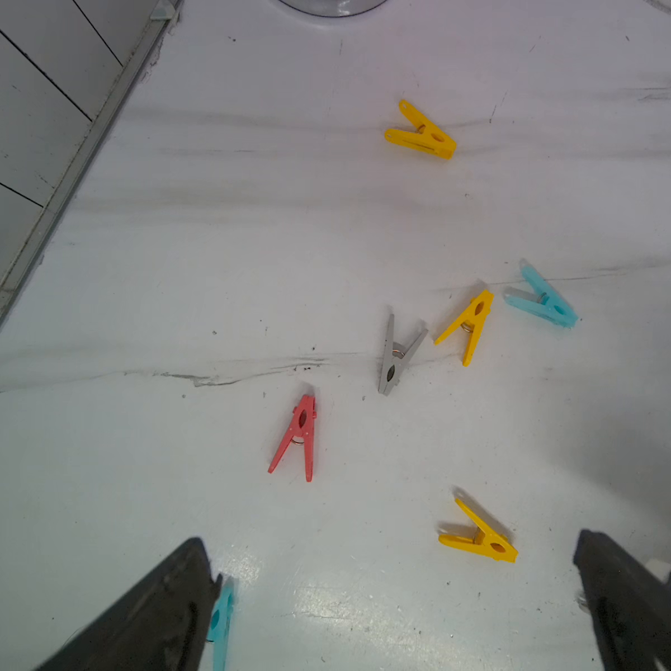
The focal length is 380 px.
[request] How far left or right should I steer the arm to line up with the red clothespin @ <301, 427> (inches)?
[reply] 2.2 to the left
[request] Fingertips: closer than 14 inches to the grey clothespin @ <398, 355>?
[reply] Yes
[request] What advance is still needed to bring the fingertips level with the red clothespin @ <301, 427> (inches)? Leave out the unit.
[reply] 5.7
